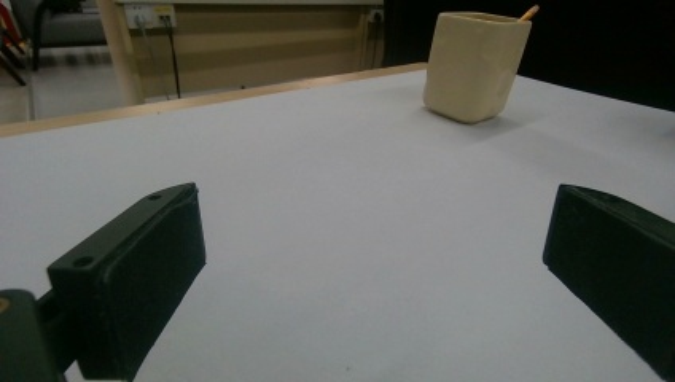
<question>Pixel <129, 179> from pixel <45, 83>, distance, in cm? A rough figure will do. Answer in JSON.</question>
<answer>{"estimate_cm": 317}</answer>
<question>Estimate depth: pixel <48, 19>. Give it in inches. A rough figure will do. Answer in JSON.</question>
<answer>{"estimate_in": 112}</answer>
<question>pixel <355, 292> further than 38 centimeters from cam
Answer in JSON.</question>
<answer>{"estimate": false}</answer>
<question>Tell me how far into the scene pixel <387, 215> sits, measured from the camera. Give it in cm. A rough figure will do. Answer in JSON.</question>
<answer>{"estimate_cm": 25}</answer>
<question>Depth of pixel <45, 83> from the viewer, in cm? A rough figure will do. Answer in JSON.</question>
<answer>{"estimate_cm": 256}</answer>
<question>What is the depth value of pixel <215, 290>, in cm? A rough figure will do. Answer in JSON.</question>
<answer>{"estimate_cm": 18}</answer>
